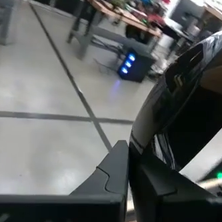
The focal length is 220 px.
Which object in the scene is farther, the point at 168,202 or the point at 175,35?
the point at 175,35

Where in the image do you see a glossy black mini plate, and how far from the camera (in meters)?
[203,93], 0.103 meters

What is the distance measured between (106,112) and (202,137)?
7.712 feet

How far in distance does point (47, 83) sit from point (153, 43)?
2.077 meters

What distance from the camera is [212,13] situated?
12.109ft

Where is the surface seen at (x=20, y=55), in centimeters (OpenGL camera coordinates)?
(-108.5, 66.1, -258.7)

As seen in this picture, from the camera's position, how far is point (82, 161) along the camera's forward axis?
5.596ft

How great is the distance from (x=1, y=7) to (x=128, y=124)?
6.746 feet

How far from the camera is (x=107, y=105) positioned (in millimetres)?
2625

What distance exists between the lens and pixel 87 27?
130.09 inches

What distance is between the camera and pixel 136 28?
3493 millimetres

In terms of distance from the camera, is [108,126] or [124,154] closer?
[124,154]

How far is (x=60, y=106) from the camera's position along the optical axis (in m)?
2.165

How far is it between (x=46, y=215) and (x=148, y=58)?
3.547 meters

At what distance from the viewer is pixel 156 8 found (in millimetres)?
3648

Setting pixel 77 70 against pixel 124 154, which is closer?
pixel 124 154

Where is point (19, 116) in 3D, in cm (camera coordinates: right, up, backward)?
(-75.6, -4.5, -178.3)

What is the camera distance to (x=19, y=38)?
2934 mm
